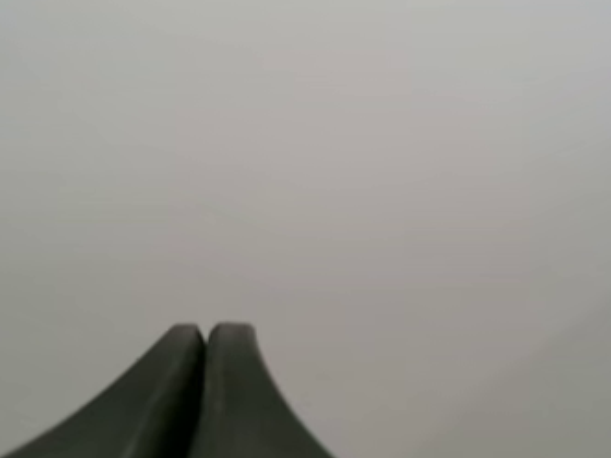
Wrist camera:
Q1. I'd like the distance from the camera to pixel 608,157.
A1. about 45.0 centimetres

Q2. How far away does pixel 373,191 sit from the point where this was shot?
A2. about 44.3 centimetres

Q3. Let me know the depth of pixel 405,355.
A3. about 46.7 centimetres

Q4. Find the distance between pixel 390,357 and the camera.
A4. about 46.7 centimetres

